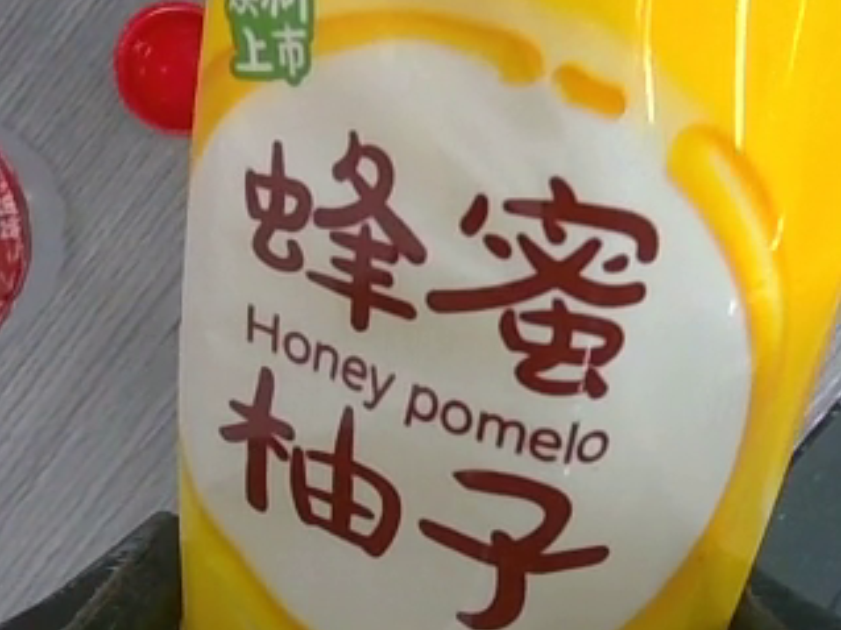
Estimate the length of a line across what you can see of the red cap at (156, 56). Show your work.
True size: about 2.9 cm
Opposite edges: (150, 125), (162, 4)
Size in the image = sqrt((162 - 150)^2 + (125 - 4)^2) = 122 px
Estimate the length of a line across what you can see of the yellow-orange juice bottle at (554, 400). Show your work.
True size: about 5.4 cm
Opposite edges: (182, 356), (797, 429)
Size in the image = sqrt((797 - 182)^2 + (429 - 356)^2) = 619 px
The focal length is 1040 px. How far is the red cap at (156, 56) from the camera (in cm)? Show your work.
Depth = focal length * true size / size in the image = 1040 * 2.9 / 122 = 24.7 cm
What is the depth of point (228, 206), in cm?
8.0
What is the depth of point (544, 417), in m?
0.077
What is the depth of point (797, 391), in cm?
8.8
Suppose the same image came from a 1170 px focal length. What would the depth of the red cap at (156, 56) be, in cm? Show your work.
Depth = focal length * true size / size in the image = 1170 * 2.9 / 122 = 27.8 cm
